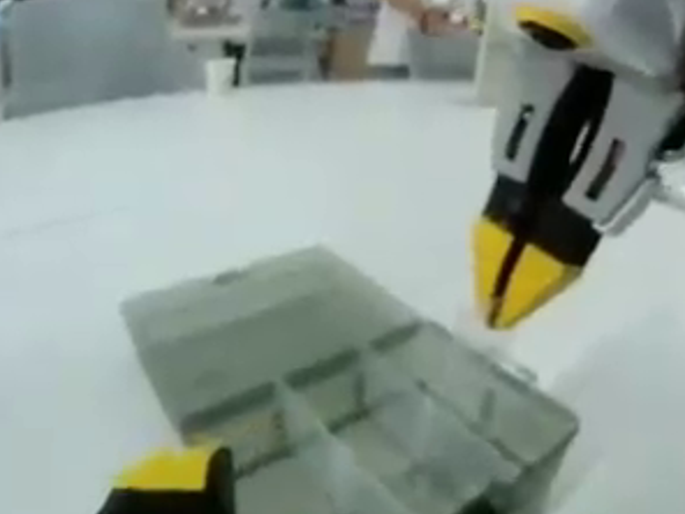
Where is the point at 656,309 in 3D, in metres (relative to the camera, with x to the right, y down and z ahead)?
(0.285, 0.051, 0.385)

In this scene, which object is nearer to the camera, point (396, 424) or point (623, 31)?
point (623, 31)

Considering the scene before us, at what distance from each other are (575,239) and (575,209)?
0.49 inches

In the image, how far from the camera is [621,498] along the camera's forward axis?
8.54 inches

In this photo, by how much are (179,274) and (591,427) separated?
0.343 m

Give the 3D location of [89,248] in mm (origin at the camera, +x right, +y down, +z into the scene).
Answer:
(-255, -5, 441)

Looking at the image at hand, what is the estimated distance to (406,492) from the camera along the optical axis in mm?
235

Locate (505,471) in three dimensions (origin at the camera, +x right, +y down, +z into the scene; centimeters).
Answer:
(6.6, 9.4, 19.1)

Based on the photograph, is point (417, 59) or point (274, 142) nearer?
point (274, 142)

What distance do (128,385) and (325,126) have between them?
668mm

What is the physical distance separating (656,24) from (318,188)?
49.6 centimetres

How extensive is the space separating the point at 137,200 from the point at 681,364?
0.578m

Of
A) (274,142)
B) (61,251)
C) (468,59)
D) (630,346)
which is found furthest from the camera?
(468,59)

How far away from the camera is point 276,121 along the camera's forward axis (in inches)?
34.74

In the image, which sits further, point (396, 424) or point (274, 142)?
point (274, 142)

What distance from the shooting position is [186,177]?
2.005 feet

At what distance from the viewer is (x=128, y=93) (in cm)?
114.5

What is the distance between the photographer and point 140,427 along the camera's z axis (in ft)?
0.874

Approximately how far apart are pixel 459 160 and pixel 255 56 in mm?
2567

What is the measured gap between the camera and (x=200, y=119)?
34.44 inches

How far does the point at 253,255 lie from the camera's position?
1.462 feet

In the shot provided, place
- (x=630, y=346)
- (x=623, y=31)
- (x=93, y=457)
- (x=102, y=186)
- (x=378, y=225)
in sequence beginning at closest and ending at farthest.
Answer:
(x=623, y=31)
(x=93, y=457)
(x=630, y=346)
(x=378, y=225)
(x=102, y=186)

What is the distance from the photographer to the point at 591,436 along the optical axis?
0.860ft
